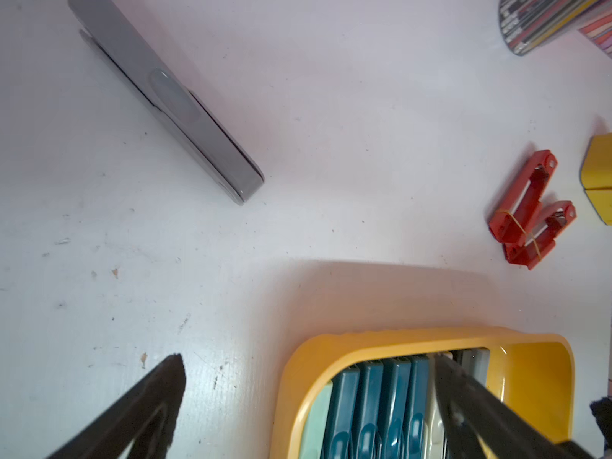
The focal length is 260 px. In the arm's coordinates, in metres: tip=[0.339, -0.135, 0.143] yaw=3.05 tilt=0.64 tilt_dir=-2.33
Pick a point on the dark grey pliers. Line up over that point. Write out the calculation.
Dark grey pliers: at (174, 103)
Spot straight below the gripper: (239, 294)
Offset right in the picture ≈ -0.048 m
Offset up in the picture ≈ 0.125 m
Picture right, in the arm's axes = (cos(yaw), sin(yaw)) = (cos(3.05), sin(3.05)) = (-0.996, 0.091)
Picture up, in the arm's axes = (-sin(yaw), cos(yaw)) = (-0.091, -0.996)
Move = offset right · picture right + offset up · picture up = -0.048 · (-0.996, 0.091) + 0.125 · (-0.091, -0.996) = (0.036, -0.129) m
Goal = tip + move = (0.339, -0.135) + (0.036, -0.129) = (0.375, -0.264) m
Distance to move = √(0.036² + (-0.129)²) = 0.134 m
Lined up before moving (within 0.02 m)? 0.134 ≥ 0.02, so no
